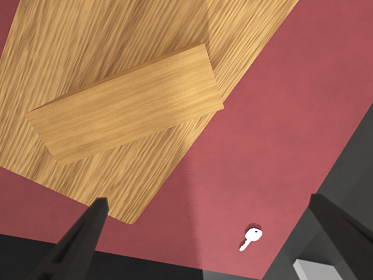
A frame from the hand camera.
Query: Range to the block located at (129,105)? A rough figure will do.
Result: around 17 centimetres
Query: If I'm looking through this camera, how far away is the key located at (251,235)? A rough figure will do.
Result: around 32 centimetres
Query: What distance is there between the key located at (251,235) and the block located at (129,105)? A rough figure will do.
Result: around 26 centimetres
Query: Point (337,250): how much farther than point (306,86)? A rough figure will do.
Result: around 103 centimetres
